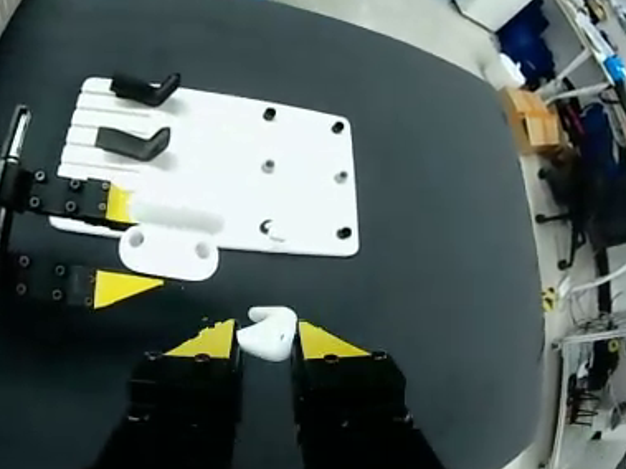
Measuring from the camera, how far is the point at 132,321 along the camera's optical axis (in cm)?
26.4

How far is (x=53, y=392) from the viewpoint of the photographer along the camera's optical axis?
0.219 metres

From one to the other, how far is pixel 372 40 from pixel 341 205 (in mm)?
288

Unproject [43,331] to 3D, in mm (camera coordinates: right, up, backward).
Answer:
(-226, -93, -227)

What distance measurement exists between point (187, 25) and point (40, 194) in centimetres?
31.2

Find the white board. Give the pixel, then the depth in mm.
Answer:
(278,175), 338 mm

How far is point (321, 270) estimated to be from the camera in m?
0.347

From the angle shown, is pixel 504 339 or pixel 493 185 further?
pixel 493 185

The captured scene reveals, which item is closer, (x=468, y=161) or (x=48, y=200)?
(x=48, y=200)

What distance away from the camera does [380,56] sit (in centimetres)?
46.2

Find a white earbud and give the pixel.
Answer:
(265,331)

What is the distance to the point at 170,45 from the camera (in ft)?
1.080

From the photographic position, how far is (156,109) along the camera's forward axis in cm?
29.9

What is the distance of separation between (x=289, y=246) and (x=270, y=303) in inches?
2.21

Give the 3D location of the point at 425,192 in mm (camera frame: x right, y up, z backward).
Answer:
(145, 51, -429)

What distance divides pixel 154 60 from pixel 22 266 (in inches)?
11.27

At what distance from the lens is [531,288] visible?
19.45 inches

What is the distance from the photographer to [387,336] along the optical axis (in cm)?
36.3

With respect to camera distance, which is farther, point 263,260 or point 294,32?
point 294,32
